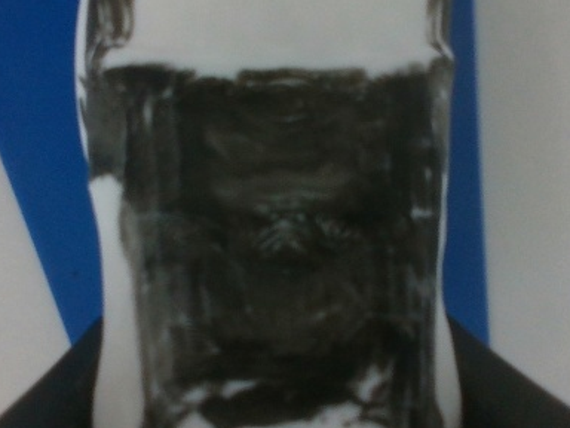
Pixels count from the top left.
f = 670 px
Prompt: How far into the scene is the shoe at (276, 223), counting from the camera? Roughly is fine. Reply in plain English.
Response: The camera is separated from the shoe at (276, 223) by 73 millimeters.

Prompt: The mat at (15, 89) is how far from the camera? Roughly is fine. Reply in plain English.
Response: Seen from the camera, the mat at (15, 89) lies at a depth of 130 millimeters.

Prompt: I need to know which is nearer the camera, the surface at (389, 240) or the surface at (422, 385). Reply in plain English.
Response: Of the surface at (389, 240) and the surface at (422, 385), the shallower in depth is the surface at (389, 240).

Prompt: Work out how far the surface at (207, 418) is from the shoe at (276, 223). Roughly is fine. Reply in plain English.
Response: The actual distance between the surface at (207, 418) and the shoe at (276, 223) is close to 22 millimeters.

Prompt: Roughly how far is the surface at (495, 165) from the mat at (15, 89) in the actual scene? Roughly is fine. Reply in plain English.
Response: The straight-line distance between the surface at (495, 165) and the mat at (15, 89) is 104 millimeters.

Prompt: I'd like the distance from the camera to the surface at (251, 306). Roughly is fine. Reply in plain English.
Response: The image puts the surface at (251, 306) at a depth of 72 millimeters.

